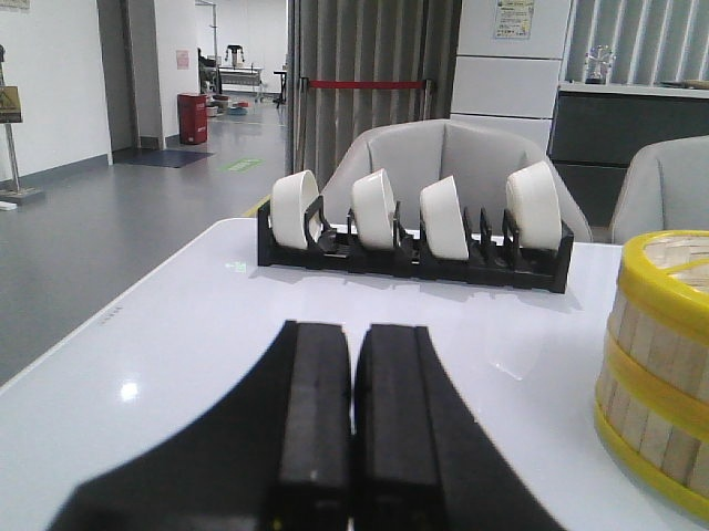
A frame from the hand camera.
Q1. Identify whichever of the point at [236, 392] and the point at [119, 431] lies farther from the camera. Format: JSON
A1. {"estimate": "point at [119, 431]"}

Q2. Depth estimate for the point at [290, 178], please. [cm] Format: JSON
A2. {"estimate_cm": 73.6}

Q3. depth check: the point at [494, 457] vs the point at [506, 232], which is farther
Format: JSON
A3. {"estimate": "point at [506, 232]"}

